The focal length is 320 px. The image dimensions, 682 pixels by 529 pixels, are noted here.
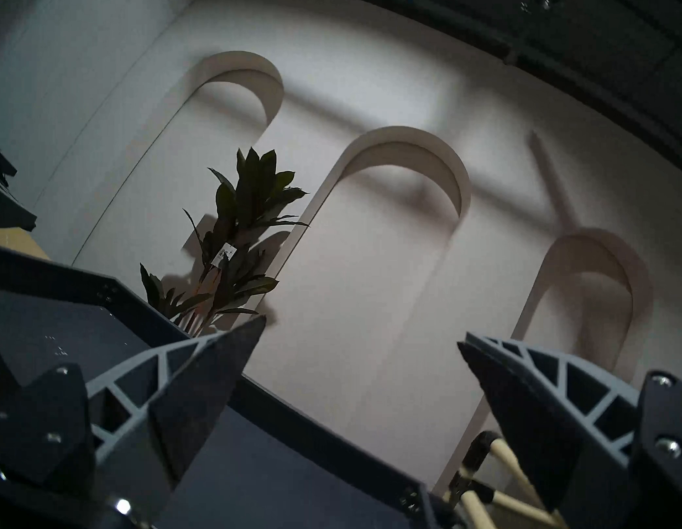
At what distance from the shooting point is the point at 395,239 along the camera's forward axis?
1.980 m

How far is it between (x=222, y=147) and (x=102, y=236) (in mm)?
1048

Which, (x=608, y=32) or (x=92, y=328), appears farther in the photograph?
(x=608, y=32)

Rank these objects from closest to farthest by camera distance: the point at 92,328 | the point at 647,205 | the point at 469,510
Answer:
1. the point at 469,510
2. the point at 92,328
3. the point at 647,205

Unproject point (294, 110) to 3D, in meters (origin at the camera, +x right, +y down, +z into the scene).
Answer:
(-0.307, -0.976, 1.953)

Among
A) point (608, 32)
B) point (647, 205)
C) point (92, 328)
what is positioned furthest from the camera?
point (608, 32)

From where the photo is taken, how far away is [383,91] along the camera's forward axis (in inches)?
76.99

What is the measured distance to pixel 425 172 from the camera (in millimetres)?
2050

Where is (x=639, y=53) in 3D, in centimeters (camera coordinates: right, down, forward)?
(308.5, -215.3, 234.6)

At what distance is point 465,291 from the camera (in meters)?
1.701

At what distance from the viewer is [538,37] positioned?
2919mm

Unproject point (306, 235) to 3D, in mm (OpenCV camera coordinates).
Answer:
(-225, -180, 2016)

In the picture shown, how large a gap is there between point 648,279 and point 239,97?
3089mm

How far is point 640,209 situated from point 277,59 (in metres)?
2.671

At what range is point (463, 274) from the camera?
1.719 m

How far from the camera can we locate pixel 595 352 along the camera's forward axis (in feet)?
5.881

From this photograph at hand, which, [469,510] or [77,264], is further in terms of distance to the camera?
[77,264]

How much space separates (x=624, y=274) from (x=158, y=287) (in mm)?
2867

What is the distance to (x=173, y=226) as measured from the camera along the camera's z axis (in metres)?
2.087

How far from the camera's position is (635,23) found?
213.0 cm

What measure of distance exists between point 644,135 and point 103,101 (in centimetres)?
402.1

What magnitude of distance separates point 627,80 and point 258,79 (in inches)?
152.13

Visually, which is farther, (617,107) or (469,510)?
(617,107)
